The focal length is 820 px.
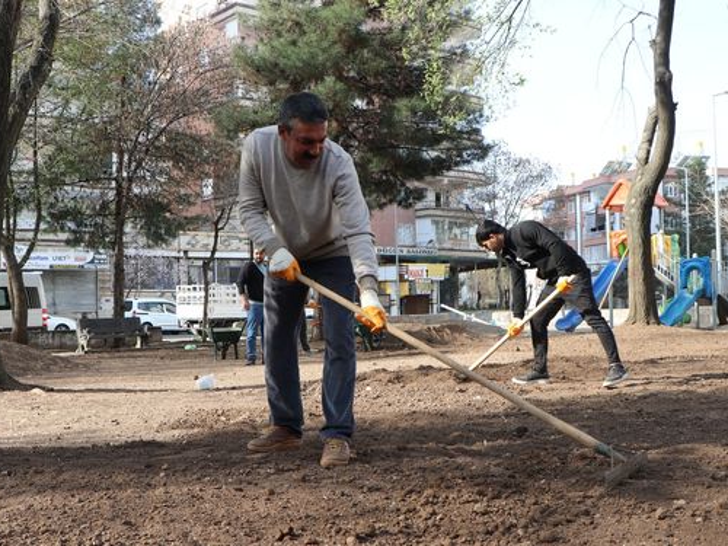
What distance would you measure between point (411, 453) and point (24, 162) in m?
17.8

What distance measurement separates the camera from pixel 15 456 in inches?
164

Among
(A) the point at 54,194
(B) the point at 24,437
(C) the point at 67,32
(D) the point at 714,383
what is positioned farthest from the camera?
(A) the point at 54,194

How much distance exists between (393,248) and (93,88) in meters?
29.3

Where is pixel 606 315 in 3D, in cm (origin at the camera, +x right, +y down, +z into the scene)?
(773, 135, 2618)

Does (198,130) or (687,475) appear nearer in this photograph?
(687,475)

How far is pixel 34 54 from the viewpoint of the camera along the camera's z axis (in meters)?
8.44

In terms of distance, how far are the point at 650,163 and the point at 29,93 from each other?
33.0ft

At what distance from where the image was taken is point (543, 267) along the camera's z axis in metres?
6.92

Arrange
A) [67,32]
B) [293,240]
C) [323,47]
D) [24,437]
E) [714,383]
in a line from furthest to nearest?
[323,47]
[67,32]
[714,383]
[24,437]
[293,240]

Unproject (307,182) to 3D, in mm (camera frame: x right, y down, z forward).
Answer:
(-257, -414, 3758)

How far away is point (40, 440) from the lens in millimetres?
5006

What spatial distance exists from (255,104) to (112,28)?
14.5ft

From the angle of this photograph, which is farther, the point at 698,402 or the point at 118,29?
the point at 118,29

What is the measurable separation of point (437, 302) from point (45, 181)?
102ft

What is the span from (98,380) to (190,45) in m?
12.2

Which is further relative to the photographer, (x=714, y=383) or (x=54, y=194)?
(x=54, y=194)

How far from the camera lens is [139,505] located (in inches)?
119

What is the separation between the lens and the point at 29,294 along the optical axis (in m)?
24.6

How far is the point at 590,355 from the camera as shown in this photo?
9.58m

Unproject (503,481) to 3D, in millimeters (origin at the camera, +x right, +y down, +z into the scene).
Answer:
(544, 815, 3212)

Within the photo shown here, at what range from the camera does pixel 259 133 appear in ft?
12.5

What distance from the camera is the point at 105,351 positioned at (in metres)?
18.0
